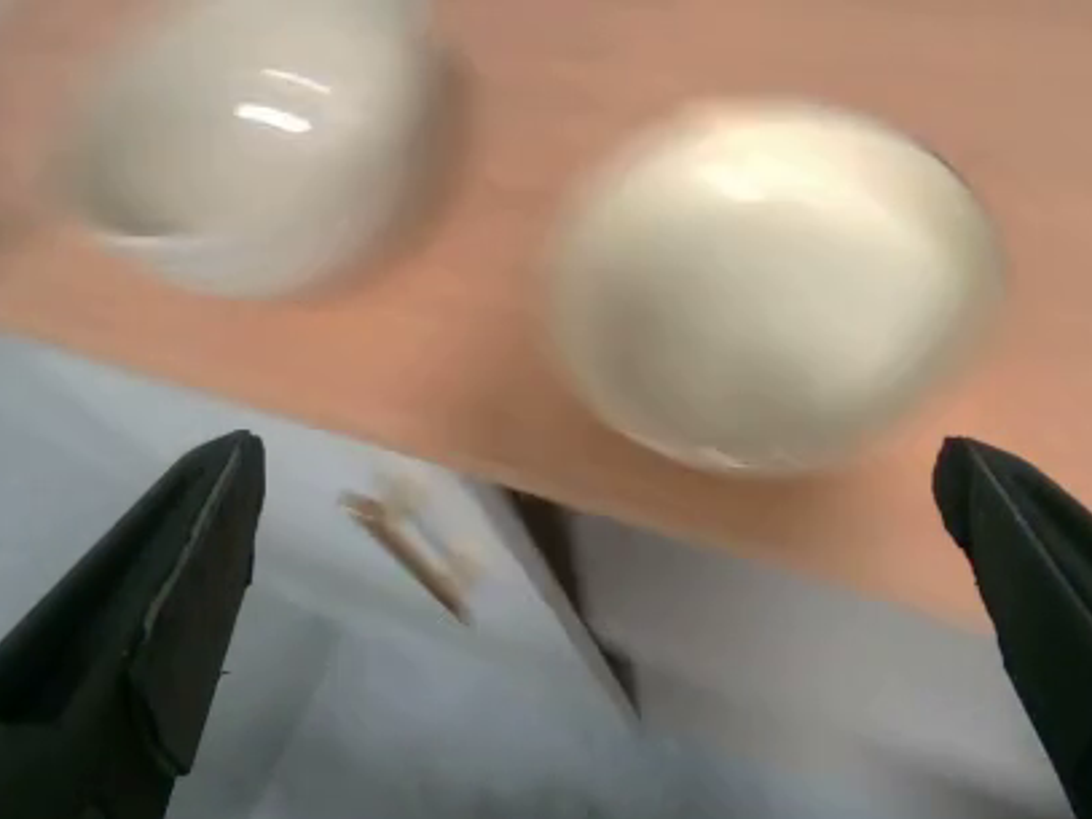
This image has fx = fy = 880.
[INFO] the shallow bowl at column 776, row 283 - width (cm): 13.8
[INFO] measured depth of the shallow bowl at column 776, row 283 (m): 0.309
